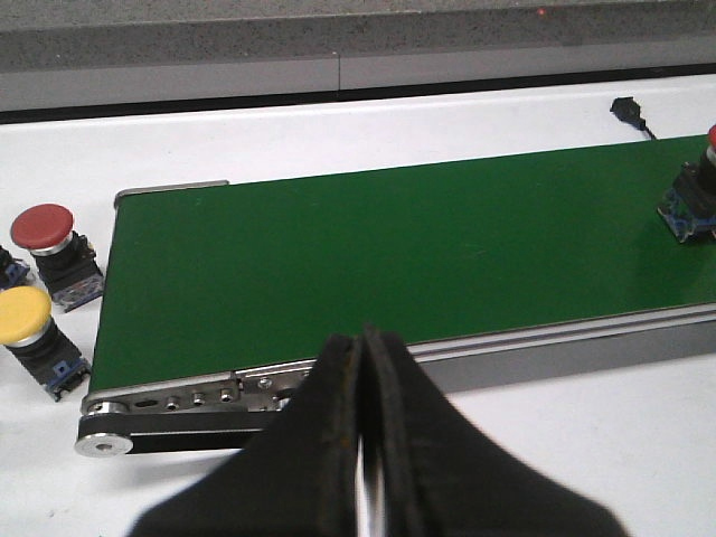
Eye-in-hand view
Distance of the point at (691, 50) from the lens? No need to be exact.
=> 61 centimetres.
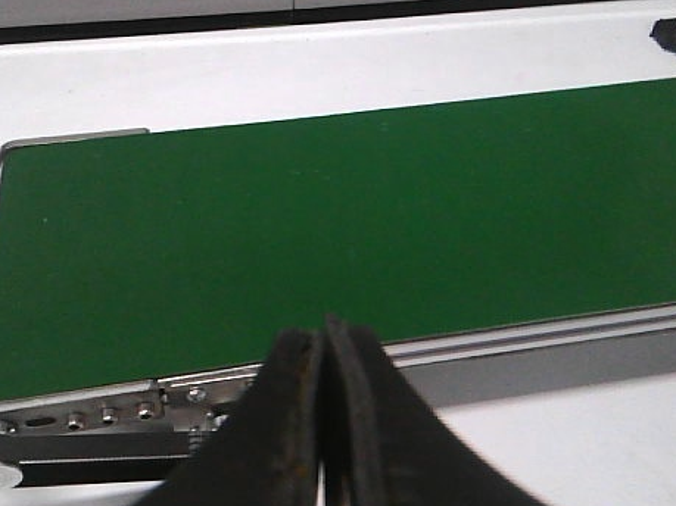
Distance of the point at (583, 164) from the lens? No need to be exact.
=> 39 centimetres.
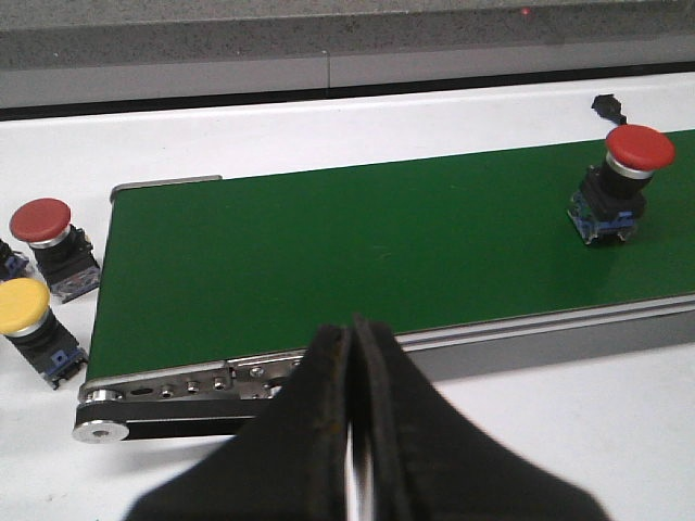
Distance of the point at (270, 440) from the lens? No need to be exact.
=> 7 centimetres.
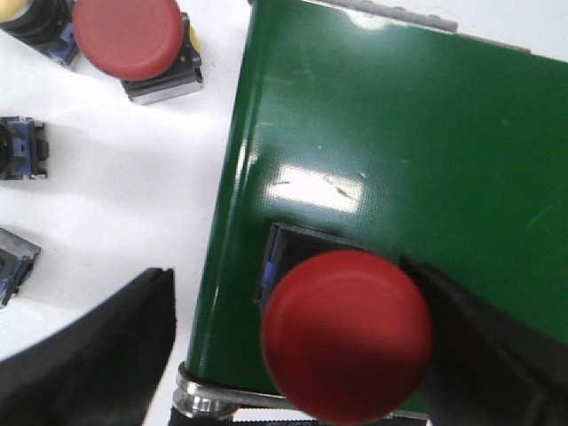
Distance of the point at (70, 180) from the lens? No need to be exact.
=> 23 centimetres.
